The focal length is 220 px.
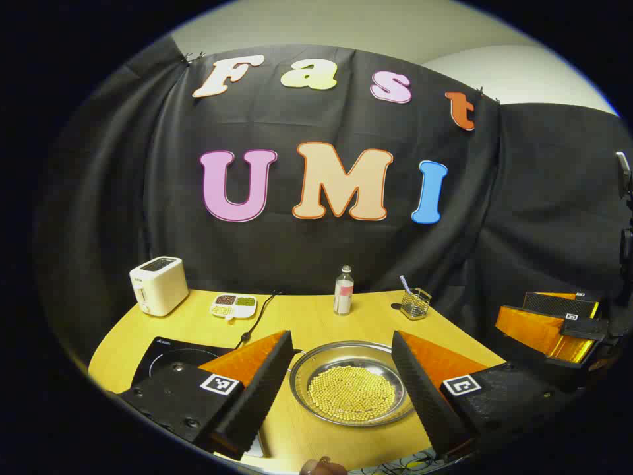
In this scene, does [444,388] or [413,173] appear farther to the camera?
[413,173]

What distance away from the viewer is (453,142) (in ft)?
2.250

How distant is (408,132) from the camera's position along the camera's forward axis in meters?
0.677

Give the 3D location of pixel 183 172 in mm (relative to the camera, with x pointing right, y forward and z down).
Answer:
(-547, 697, -297)

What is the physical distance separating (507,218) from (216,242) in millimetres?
1211

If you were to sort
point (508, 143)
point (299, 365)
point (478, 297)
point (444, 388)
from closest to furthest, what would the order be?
point (444, 388)
point (299, 365)
point (508, 143)
point (478, 297)

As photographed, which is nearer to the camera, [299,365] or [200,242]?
[299,365]

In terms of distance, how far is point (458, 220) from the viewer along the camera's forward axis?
2.473ft

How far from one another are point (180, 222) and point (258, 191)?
0.371m

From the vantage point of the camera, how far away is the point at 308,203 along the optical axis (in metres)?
0.732

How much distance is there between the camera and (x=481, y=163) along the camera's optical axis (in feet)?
2.217

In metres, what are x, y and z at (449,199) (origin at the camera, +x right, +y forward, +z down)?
(0.566, 0.768, -0.193)

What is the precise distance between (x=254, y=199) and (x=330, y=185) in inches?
10.91

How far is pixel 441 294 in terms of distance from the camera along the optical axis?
0.903m

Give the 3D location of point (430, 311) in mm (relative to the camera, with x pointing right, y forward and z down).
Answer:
(409, 648, 307)

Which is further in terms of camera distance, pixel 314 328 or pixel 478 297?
pixel 478 297

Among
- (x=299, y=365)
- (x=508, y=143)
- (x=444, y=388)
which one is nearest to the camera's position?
(x=444, y=388)

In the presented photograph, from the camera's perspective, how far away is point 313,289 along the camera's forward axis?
82.0 centimetres

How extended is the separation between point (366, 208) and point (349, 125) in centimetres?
36.3

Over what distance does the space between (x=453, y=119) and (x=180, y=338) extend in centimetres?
135.1

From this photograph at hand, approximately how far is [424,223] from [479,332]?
0.719 meters

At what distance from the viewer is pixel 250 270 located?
78.9 cm

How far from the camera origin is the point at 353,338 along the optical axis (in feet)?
1.709
